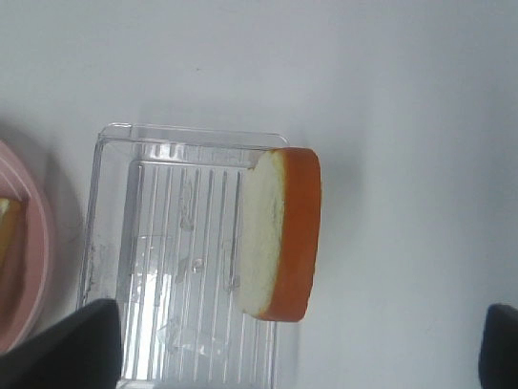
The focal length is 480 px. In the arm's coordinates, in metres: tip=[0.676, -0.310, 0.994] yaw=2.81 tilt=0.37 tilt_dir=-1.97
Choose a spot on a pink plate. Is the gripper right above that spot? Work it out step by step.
Pink plate: at (26, 272)
Spot straight below the gripper: (293, 274)
Offset right in the picture: about -0.195 m
Offset up in the picture: about -0.015 m
Picture right, in the arm's axes = (cos(yaw), sin(yaw)) = (cos(2.81), sin(2.81)) = (-0.946, 0.326)
Picture up, in the arm's axes = (-sin(yaw), cos(yaw)) = (-0.326, -0.946)
Move = offset right * picture right + offset up * picture up = -0.195 * (-0.946, 0.326) + (-0.015) * (-0.326, -0.946) = (0.189, -0.049) m
New position = tip + move = (0.676, -0.310) + (0.189, -0.049) = (0.865, -0.359) m
Distance to move = sqrt(0.189^2 + (-0.049)^2) = 0.195 m
Lined up (within 0.02 m)? 0.195 >= 0.02, so no
